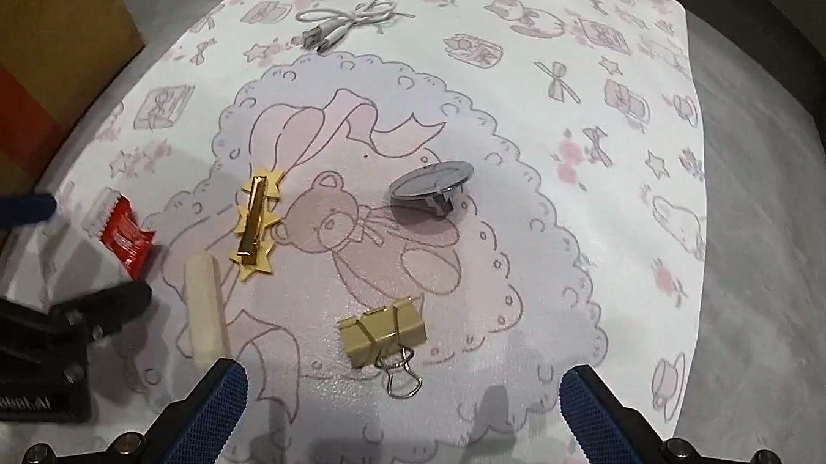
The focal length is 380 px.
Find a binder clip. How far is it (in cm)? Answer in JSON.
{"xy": [381, 338], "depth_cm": 15.9}
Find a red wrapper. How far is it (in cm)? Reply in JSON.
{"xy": [126, 241], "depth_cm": 17.1}
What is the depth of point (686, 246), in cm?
18.0
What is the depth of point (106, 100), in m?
0.222
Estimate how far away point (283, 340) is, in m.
0.164
